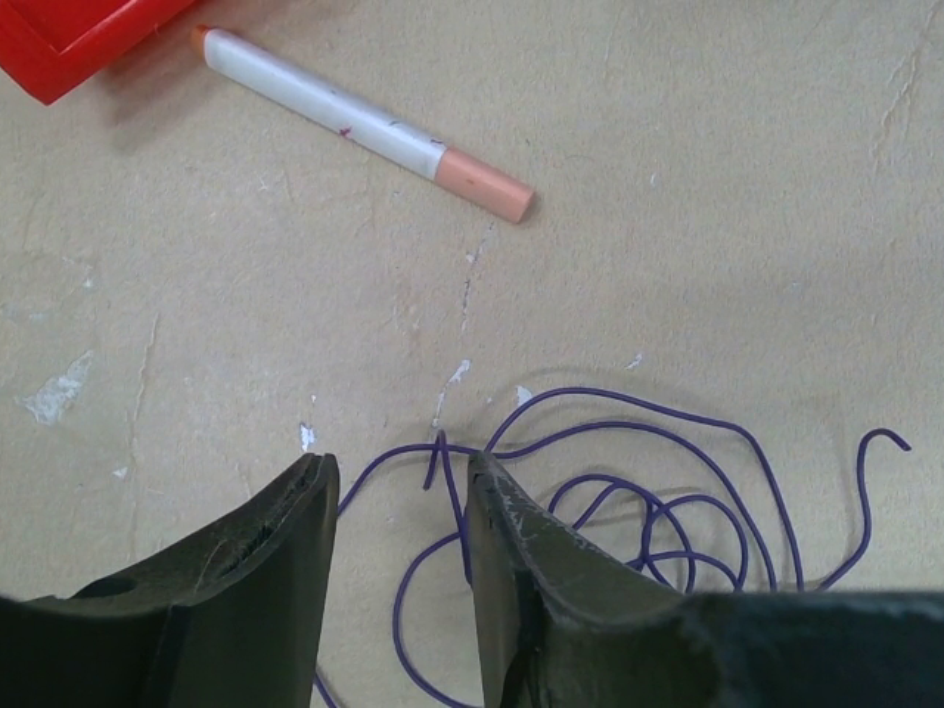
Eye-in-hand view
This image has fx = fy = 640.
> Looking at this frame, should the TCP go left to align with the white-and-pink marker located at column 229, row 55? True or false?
True
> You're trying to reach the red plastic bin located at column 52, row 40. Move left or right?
Left
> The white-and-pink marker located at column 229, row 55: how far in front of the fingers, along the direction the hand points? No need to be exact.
Roughly 127 millimetres
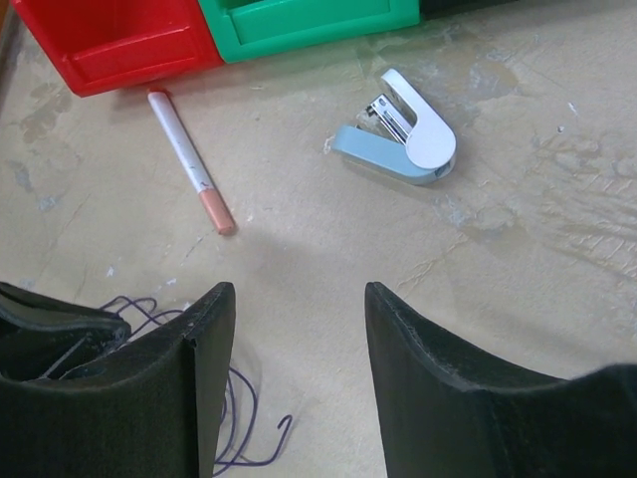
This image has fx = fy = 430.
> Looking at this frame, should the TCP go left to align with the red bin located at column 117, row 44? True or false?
True
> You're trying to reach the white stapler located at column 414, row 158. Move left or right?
Right
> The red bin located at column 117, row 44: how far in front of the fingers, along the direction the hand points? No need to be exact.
Roughly 195 millimetres
